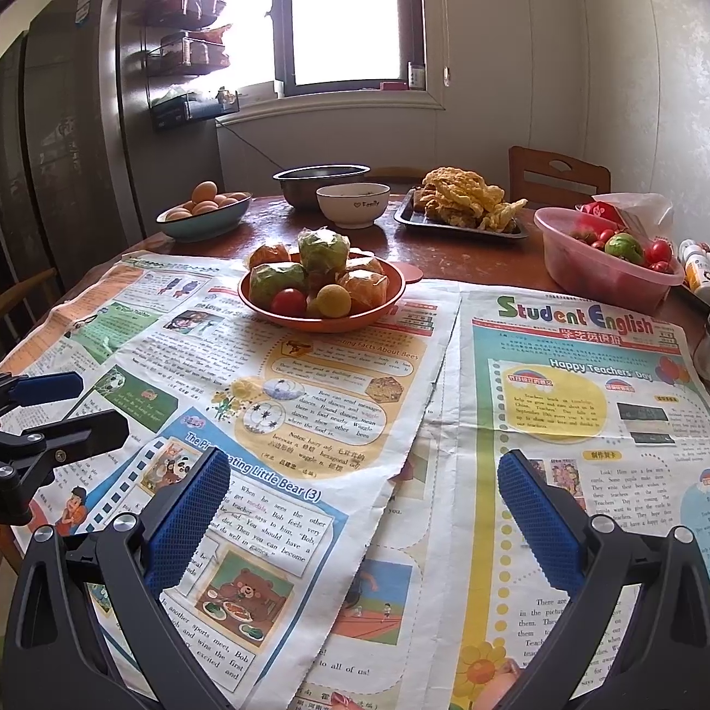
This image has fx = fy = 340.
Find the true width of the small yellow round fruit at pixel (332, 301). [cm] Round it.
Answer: 3 centimeters.
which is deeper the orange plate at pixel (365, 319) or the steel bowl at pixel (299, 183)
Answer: The steel bowl.
